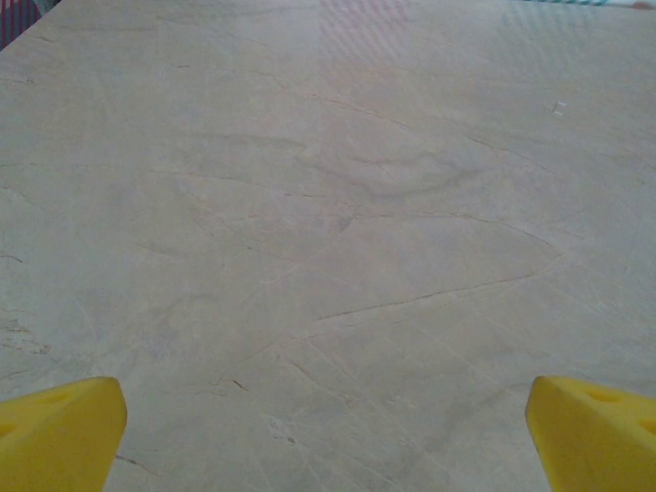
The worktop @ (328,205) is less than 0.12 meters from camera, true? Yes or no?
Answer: No.
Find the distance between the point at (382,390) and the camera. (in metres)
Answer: 0.148 meters.
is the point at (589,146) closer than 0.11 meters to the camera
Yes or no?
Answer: No.
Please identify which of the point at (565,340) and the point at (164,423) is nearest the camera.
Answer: The point at (164,423).
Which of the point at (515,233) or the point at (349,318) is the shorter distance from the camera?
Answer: The point at (349,318).
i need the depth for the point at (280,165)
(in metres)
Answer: 0.220 meters.
